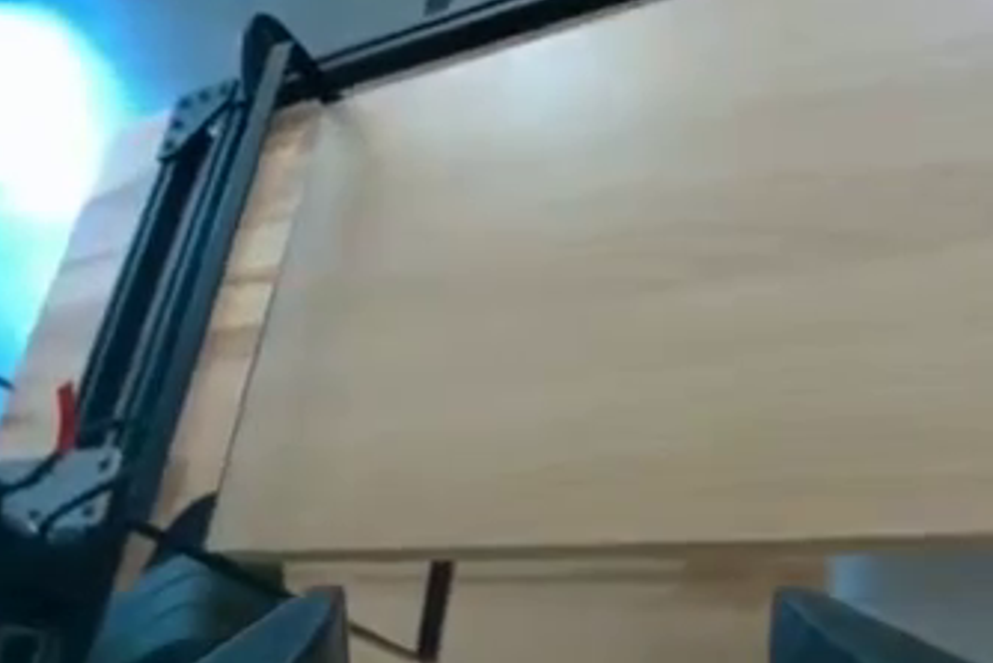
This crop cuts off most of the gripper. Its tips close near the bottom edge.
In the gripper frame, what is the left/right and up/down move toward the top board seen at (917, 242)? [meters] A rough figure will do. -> Move 0.10 m right and 0.02 m up.
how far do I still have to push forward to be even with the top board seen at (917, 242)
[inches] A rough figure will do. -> The top board seen at (917, 242): 6 in.
